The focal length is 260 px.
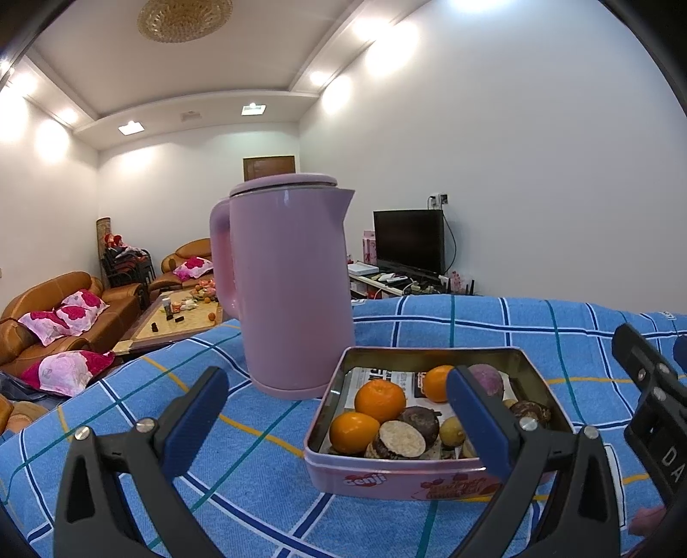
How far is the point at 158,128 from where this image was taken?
280.1 centimetres

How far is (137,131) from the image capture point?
2611 mm

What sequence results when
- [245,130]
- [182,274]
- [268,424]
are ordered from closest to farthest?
[268,424]
[182,274]
[245,130]

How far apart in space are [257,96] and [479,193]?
3.218 metres

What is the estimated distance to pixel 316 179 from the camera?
23.0 cm

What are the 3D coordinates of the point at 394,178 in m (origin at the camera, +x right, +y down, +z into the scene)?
(0.507, -1.003, 2.101)

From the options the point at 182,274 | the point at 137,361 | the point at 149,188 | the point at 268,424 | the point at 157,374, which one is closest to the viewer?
the point at 268,424

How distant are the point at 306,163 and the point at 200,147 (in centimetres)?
180.8

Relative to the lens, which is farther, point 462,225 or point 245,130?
point 245,130

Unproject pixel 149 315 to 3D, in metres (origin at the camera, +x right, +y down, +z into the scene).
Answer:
(-1.350, 0.158, 1.550)

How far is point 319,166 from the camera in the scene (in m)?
3.434

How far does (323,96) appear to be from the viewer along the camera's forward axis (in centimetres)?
290.1

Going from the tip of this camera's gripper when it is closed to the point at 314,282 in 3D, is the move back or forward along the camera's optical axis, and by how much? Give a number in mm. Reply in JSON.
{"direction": "forward", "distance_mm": 119}

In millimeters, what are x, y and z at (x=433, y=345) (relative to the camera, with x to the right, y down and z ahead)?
(124, 66, 315)

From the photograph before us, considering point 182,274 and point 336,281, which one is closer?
point 336,281

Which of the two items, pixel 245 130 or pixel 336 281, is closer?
pixel 336 281

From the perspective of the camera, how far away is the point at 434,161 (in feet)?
5.420

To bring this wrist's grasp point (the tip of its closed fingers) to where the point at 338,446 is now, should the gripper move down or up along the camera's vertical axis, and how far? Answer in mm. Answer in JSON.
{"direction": "down", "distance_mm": 84}

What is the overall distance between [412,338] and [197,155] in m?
4.461

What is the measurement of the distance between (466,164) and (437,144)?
0.981 ft

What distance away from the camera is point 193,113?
2.773 m

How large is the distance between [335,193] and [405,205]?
200.3cm

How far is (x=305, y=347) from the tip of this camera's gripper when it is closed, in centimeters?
13.3

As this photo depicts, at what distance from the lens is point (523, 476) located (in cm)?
4.0

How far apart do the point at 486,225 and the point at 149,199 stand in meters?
4.385

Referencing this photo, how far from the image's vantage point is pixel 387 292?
1851 mm

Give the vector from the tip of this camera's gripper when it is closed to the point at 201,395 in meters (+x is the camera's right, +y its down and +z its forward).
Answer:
(-0.047, 0.001, -0.051)
